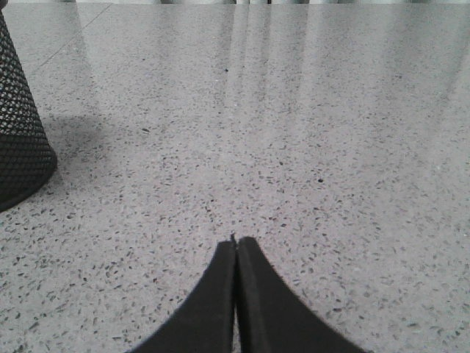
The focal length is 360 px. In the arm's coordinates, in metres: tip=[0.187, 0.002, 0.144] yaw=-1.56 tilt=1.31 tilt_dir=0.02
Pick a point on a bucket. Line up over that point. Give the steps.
Bucket: at (18, 125)
Spot straight below the gripper: (243, 331)
Gap right in the picture ≈ -0.112 m
Gap up in the picture ≈ 0.092 m
Picture right, in the arm's axes = (cos(yaw), sin(yaw)) = (cos(-1.56), sin(-1.56)) = (0.011, -1.000)
Picture up, in the arm's axes = (-sin(yaw), cos(yaw)) = (1.000, 0.011)
Move = gap right × picture right + gap up × picture up = -0.112 × (0.011, -1.000) + 0.092 × (1.000, 0.011) = (0.091, 0.113) m
Target = tip + move = (0.187, 0.002) + (0.091, 0.113) = (0.278, 0.115) m
Length of the move = √(0.091² + 0.113²) = 0.145 m
Already lined up (within 0.02 m)? 0.145 ≥ 0.02, so no
